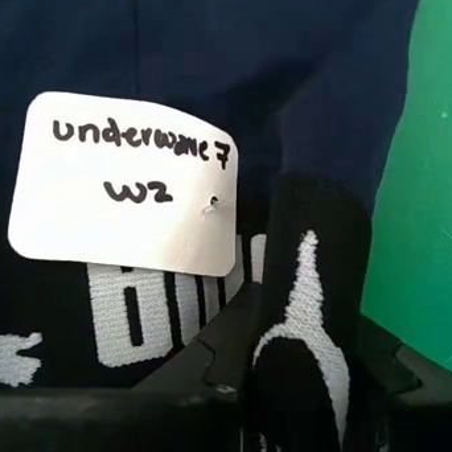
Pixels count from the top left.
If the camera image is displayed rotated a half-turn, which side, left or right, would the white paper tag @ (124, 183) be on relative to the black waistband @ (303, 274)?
right

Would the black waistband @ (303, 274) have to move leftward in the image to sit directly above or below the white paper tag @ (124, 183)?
yes

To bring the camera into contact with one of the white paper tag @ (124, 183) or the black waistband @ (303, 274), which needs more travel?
the white paper tag

